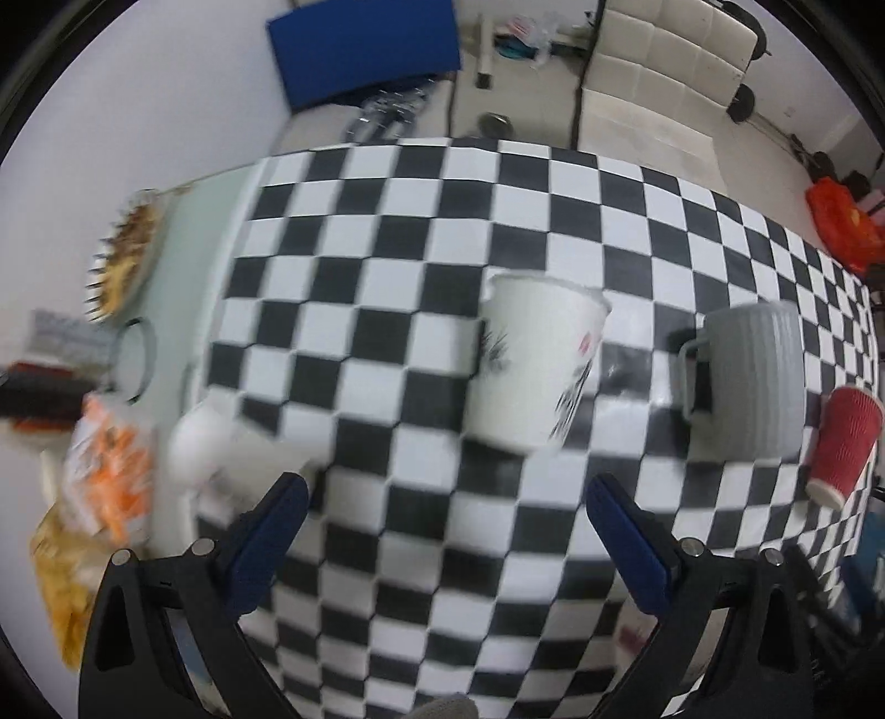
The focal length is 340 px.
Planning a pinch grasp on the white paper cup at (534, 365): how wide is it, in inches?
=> 2.4 in.
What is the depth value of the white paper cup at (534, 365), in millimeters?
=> 167 mm.
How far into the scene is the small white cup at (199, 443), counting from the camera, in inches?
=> 7.1 in.
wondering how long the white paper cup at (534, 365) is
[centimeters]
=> 9.4 cm.
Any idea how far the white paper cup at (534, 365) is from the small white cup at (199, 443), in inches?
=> 8.4 in.
